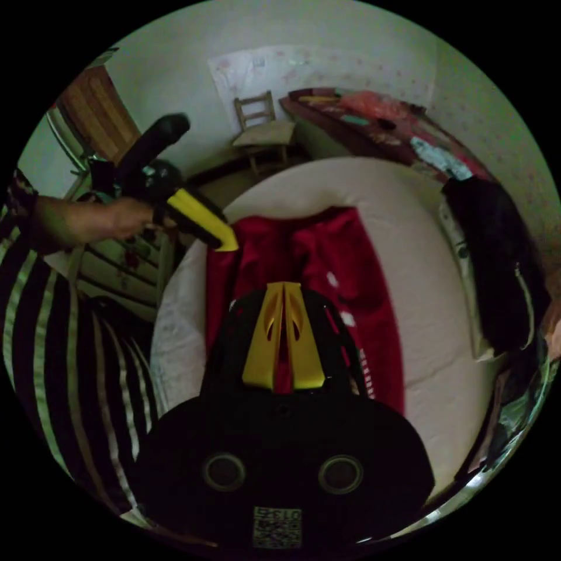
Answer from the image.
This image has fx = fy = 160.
the spot at pixel [368, 213] z distance from camera	12.0 inches.
how much farther the spot at pixel [325, 176] is than the spot at pixel [172, 363]	4.7 inches.
viewer distance to the spot at pixel [252, 145]	40.3 inches.
distant one of the spot at pixel [402, 190], the spot at pixel [166, 366]	The spot at pixel [402, 190].
the spot at pixel [340, 255] depth value	10.5 inches.
